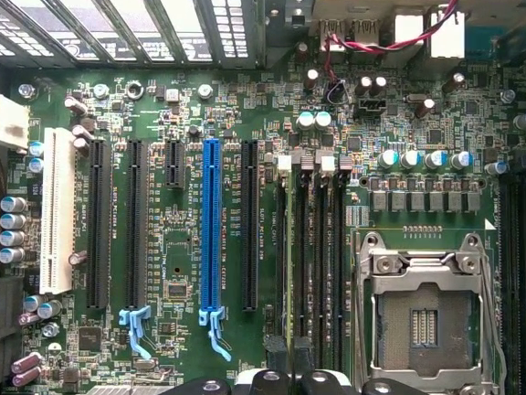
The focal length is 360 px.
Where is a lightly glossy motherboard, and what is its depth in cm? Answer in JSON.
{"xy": [227, 223], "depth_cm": 20.0}
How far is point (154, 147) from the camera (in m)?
0.201
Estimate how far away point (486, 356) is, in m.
0.195
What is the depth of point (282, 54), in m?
0.203
